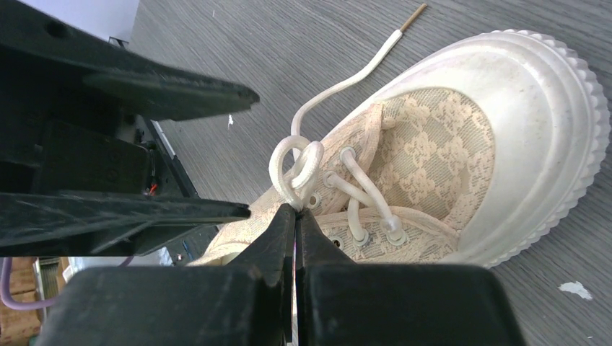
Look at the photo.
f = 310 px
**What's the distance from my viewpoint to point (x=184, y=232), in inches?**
About 5.9 inches.

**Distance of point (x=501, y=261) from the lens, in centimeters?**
About 14.0 centimeters.

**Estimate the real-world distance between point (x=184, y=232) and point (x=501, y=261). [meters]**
About 0.147 meters.

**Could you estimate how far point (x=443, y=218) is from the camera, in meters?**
About 0.135 meters.

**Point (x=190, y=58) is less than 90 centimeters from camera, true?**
Yes.

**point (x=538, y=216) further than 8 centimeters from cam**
Yes.

